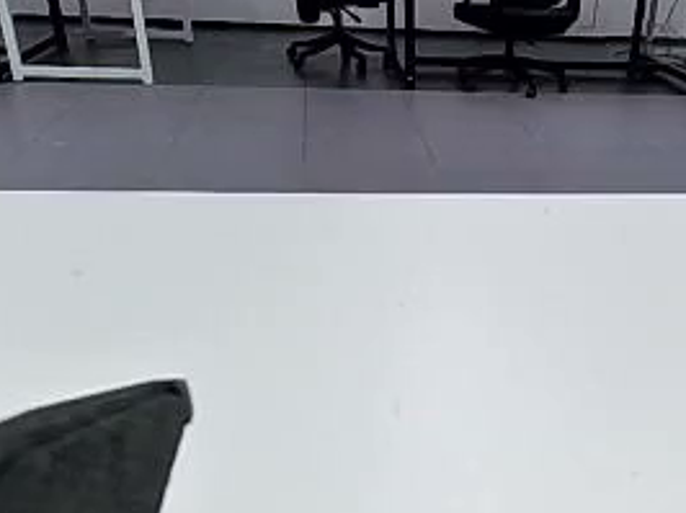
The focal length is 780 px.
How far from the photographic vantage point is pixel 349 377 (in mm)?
259

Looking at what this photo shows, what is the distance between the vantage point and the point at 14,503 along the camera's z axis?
7.3 cm

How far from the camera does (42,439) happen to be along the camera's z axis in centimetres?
7.9

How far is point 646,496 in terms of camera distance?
198mm

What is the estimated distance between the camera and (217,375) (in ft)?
0.873

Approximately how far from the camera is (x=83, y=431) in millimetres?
84

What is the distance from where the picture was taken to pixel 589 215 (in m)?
0.370

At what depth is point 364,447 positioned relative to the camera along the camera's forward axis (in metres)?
0.227

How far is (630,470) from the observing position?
0.208 m
